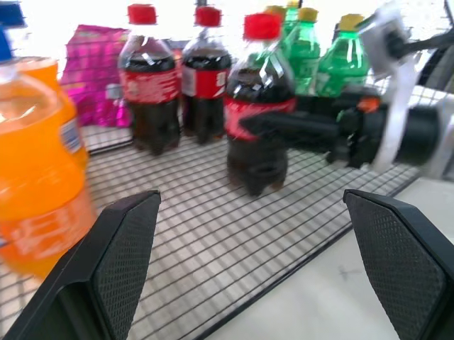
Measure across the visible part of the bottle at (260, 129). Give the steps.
Real size ≈ 15.6 cm
Opposite edges: (260, 13), (260, 194)
Apparent size = 194 - 13 = 181 px
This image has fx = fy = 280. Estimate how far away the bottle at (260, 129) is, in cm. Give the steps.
Distance = focal length * real size / apparent size = 280 * 15.6 / 181 = 24.1 cm
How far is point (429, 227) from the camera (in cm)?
6.9
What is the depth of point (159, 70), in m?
0.283
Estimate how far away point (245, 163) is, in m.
0.259
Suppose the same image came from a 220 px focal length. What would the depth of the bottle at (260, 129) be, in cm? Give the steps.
Distance = focal length * real size / apparent size = 220 * 15.6 / 181 = 19.0 cm
